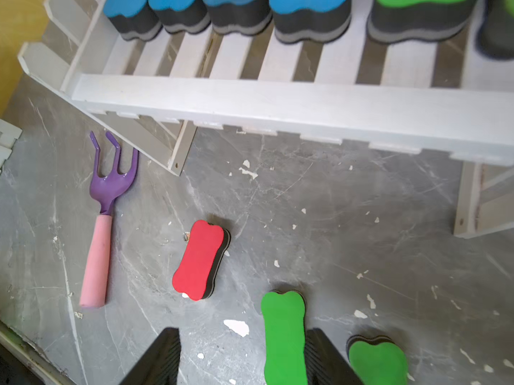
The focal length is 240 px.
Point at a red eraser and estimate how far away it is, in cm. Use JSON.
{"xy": [210, 238], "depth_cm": 24.4}
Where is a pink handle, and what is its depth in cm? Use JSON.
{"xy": [93, 295], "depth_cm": 27.3}
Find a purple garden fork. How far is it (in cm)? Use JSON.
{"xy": [107, 188], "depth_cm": 32.2}
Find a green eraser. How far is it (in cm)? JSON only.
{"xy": [281, 305], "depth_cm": 20.9}
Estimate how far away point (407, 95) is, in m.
0.10
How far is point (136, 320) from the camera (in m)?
0.27
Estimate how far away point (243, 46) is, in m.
0.15
